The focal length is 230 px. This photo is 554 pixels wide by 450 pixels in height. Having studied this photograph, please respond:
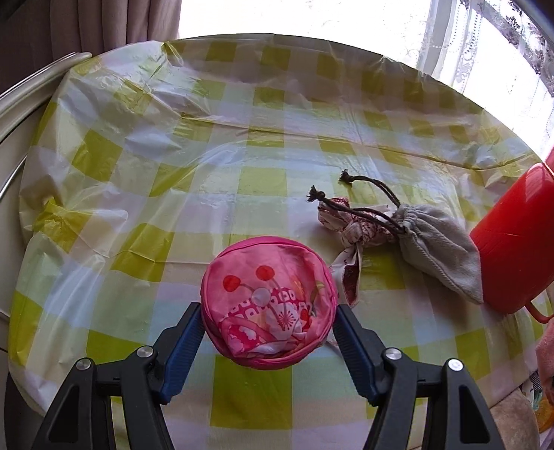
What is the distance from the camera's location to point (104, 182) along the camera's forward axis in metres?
0.210

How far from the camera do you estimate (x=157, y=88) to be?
290 millimetres

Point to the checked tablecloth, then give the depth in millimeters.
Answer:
(235, 168), 286 millimeters

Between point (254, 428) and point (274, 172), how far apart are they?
0.880ft

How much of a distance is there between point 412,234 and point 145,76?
1.410 feet

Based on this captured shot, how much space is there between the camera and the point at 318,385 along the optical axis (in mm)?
135

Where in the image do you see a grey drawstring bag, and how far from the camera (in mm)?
(436, 246), 178 mm

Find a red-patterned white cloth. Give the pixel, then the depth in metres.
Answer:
(351, 235), 0.193 metres

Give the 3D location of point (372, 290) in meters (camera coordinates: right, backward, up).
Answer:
(0.086, -0.189, -0.057)

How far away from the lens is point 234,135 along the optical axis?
33.6 centimetres

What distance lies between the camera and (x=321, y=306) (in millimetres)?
99

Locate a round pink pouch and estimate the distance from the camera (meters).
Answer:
(269, 299), 0.096 meters

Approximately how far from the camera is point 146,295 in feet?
0.547

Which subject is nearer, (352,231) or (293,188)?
(352,231)

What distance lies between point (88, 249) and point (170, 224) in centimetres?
9.0

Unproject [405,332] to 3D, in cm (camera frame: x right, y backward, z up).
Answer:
(11.4, -16.3, -9.1)

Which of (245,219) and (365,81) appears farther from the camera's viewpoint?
(365,81)

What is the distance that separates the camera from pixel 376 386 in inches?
2.21

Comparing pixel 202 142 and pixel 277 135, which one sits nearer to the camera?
pixel 202 142

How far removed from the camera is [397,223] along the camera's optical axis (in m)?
0.188

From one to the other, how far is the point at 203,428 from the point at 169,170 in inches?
11.06
